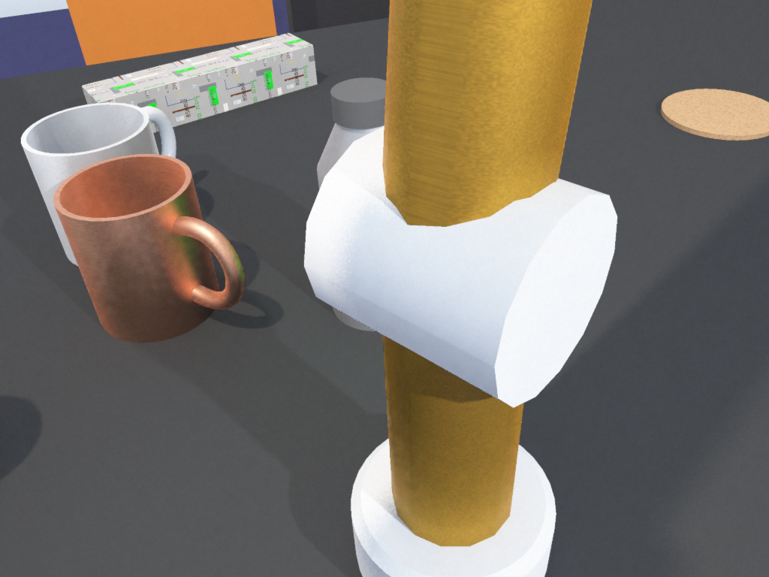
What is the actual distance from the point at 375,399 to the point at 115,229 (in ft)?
0.502

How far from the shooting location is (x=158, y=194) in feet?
1.315

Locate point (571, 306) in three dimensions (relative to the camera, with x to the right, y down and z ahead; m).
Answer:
(0.049, 0.005, 0.181)

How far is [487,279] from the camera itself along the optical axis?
6.05 inches

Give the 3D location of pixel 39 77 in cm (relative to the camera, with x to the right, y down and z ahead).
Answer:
(-36.0, -22.0, 71.7)

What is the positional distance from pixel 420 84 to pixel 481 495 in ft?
0.446

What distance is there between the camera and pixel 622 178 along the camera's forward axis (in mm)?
502

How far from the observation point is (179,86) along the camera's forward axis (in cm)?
59.0

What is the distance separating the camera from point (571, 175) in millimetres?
509

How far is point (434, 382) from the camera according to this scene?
0.627ft

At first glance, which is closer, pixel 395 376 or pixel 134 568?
pixel 395 376

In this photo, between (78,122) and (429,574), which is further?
(78,122)

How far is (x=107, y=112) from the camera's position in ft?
1.473

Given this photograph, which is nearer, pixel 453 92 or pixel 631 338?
pixel 453 92

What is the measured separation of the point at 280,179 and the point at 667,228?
0.911ft

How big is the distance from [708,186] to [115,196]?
396 millimetres

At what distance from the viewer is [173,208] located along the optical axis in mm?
348
